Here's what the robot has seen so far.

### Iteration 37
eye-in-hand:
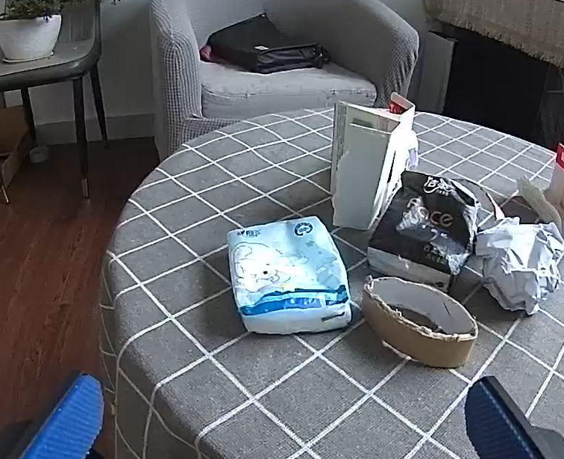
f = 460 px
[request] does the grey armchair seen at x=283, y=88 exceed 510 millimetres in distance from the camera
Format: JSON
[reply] {"value": true}
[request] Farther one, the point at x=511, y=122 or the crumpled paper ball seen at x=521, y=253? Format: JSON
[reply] {"value": "point at x=511, y=122"}

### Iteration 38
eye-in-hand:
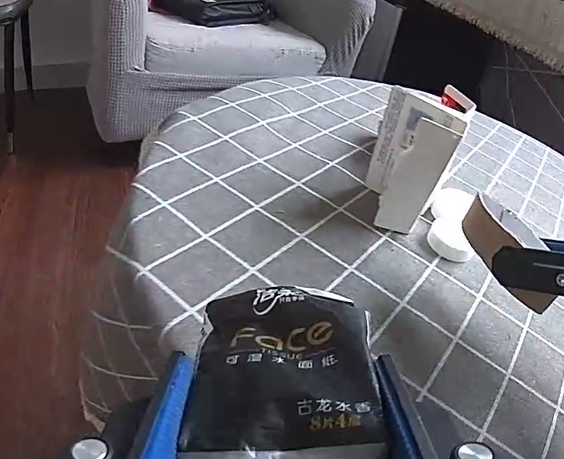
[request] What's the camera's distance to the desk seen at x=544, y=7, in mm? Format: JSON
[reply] {"value_mm": 934}
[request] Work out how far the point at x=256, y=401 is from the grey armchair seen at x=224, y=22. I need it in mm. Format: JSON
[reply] {"value_mm": 1223}

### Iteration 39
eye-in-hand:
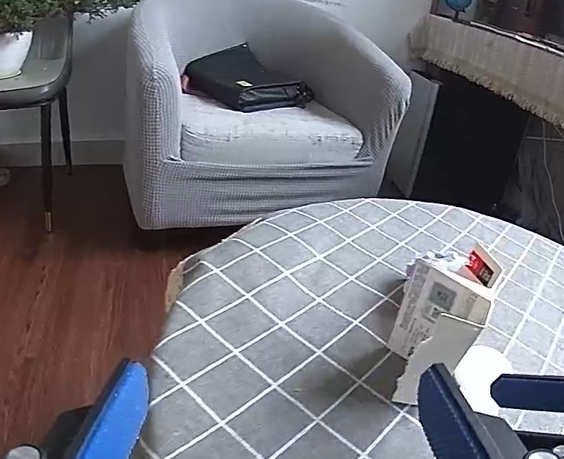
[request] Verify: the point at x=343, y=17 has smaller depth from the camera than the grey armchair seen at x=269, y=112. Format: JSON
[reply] {"value": false}
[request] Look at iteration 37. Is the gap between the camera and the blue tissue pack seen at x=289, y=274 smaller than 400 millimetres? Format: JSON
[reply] {"value": true}
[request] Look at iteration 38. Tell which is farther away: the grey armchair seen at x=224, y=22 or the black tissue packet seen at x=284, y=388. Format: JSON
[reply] {"value": "grey armchair"}
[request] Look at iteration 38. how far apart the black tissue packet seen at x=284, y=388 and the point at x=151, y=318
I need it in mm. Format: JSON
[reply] {"value_mm": 99}
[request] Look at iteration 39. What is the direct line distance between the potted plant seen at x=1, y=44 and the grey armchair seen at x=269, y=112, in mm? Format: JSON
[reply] {"value_mm": 789}
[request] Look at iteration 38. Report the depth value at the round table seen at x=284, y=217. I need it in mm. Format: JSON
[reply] {"value_mm": 257}
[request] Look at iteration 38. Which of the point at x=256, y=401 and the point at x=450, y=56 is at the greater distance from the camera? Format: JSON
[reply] {"value": "point at x=450, y=56"}
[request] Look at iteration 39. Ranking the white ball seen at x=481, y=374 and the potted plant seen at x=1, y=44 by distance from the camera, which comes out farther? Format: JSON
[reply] {"value": "potted plant"}
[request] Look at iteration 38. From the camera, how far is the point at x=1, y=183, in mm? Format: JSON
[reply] {"value_mm": 1036}
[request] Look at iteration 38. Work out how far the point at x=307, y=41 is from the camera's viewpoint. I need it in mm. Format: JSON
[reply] {"value_mm": 1152}
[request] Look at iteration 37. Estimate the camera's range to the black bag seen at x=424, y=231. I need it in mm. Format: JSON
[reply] {"value_mm": 256}
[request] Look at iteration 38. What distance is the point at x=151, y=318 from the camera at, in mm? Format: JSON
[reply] {"value_mm": 187}
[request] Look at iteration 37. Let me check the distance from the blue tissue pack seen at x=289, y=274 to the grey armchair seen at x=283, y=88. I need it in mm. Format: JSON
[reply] {"value_mm": 982}
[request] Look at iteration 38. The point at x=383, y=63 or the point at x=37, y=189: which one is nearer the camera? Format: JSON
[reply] {"value": "point at x=37, y=189"}
